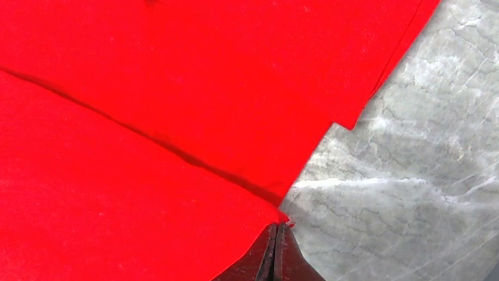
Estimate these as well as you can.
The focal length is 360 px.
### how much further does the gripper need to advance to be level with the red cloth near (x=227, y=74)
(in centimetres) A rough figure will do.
5 centimetres

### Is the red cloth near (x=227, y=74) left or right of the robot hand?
left

